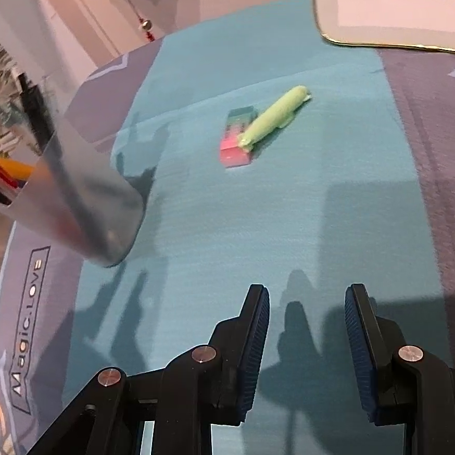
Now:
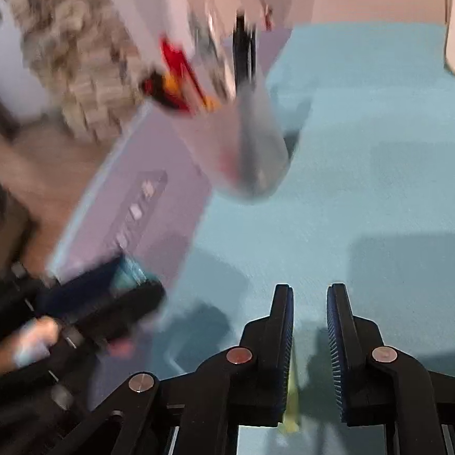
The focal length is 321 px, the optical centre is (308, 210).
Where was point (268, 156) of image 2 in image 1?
[113, 211]
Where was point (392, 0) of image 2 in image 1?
out of view
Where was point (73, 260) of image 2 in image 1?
out of view
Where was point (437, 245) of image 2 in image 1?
[312, 290]
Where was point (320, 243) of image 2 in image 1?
[178, 307]
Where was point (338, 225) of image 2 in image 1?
[193, 281]
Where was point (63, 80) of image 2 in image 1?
out of view
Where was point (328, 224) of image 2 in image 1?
[184, 280]
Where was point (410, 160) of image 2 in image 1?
[274, 174]
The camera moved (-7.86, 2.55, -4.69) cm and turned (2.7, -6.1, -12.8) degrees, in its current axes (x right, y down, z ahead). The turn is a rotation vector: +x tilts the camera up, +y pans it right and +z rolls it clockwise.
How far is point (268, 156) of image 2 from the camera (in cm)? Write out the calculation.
Match in image 1: (113, 211)
Lens distortion: too large to triangulate
Estimated depth ~ 24.1 cm
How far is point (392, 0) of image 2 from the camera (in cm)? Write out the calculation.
Match in image 1: out of view, so can't triangulate
Estimated depth ~ 53.3 cm
